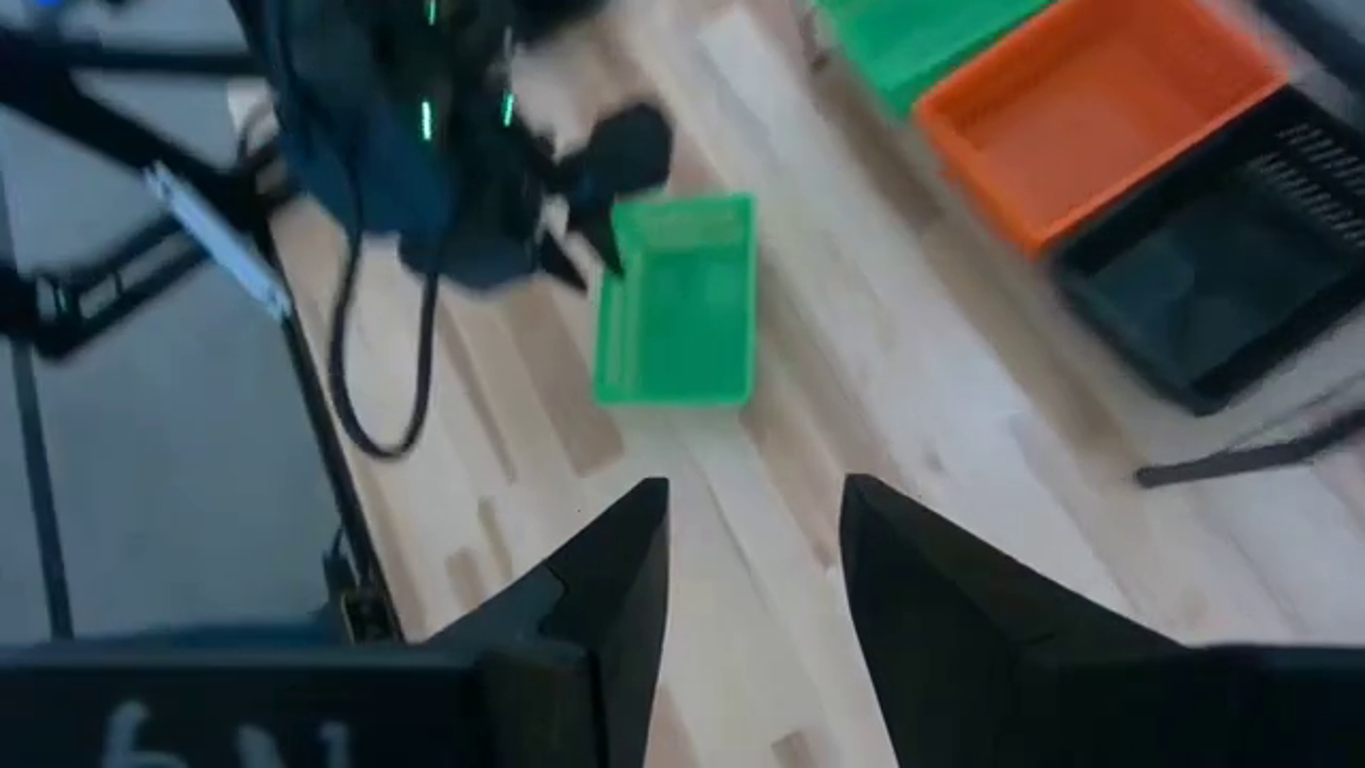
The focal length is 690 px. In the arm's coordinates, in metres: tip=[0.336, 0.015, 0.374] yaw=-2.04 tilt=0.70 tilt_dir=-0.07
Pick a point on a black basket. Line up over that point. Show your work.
Black basket: pixel (1210, 274)
Going straight down, the gripper lands at: (884, 561)
Offset right in the image ≈ 0.200 m
Offset up in the image ≈ 0.161 m
Image right, in the arm's axes = (cos(yaw), sin(yaw)) = (cos(-2.04), sin(-2.04)) = (-0.452, -0.892)
Image up, in the arm's axes = (-sin(yaw), cos(yaw)) = (0.892, -0.452)
Move = offset right × image right + offset up × image up = 0.200 × (-0.452, -0.892) + 0.161 × (0.892, -0.452) = (0.053, -0.251) m
New position = tip + move = (0.336, 0.015) + (0.053, -0.251) = (0.389, -0.236) m
Distance to move = √(0.053² + (-0.251)²) = 0.257 m
Lined up before the move (within 0.02 m)? 0.257 ≥ 0.02, so no
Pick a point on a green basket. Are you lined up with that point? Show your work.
Green basket: pixel (679, 308)
Going straight down, the gripper lands at: (884, 561)
Offset right in the image ≈ -0.144 m
Offset up in the image ≈ 0.195 m
Image right, in the arm's axes = (cos(yaw), sin(yaw)) = (cos(-2.04), sin(-2.04)) = (-0.452, -0.892)
Image up, in the arm's axes = (-sin(yaw), cos(yaw)) = (0.892, -0.452)
Move = offset right × image right + offset up × image up = -0.144 × (-0.452, -0.892) + 0.195 × (0.892, -0.452) = (0.239, 0.040) m
New position = tip + move = (0.336, 0.015) + (0.239, 0.040) = (0.575, 0.055) m
Distance to move = √(0.239² + 0.040²) = 0.242 m
Lined up (within 0.02 m)? 0.242 ≥ 0.02, so no
